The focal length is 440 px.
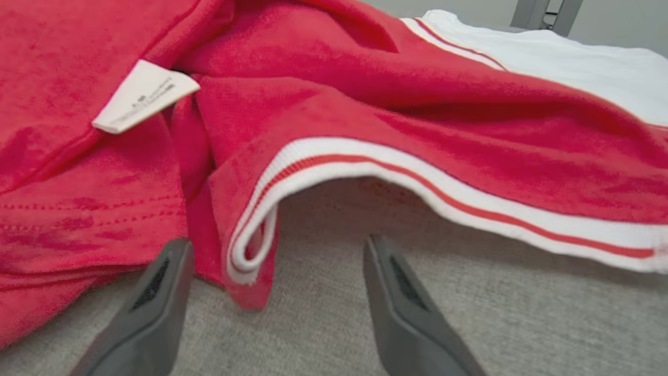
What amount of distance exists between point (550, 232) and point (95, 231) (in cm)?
12.8

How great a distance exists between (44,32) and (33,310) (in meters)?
0.091

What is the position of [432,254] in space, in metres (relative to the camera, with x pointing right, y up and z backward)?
(0.029, -0.020, -0.140)

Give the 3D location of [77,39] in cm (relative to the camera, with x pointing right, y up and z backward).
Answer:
(-8.3, 4.9, -13.6)

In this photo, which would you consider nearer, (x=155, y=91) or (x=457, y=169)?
(x=155, y=91)

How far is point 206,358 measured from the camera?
111 millimetres

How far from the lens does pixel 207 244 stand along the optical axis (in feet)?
0.421

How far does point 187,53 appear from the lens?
15.3cm

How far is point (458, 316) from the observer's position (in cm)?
12.5

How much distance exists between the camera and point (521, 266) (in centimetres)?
14.0

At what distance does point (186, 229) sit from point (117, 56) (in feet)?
0.203

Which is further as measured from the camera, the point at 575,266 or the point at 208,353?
the point at 575,266

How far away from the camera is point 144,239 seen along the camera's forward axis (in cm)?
11.5

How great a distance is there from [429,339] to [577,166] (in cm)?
9.6

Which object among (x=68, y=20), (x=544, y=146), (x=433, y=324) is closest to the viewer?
(x=433, y=324)

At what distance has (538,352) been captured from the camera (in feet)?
0.393

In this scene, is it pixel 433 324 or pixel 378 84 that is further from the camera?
pixel 378 84

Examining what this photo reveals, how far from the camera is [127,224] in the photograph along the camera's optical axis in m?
0.115

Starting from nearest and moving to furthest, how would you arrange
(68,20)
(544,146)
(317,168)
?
(317,168) → (68,20) → (544,146)

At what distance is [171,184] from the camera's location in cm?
12.2

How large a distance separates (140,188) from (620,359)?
0.134 m

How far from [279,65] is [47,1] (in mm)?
83

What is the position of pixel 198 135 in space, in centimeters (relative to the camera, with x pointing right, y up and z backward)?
(-4.3, 1.7, -13.7)
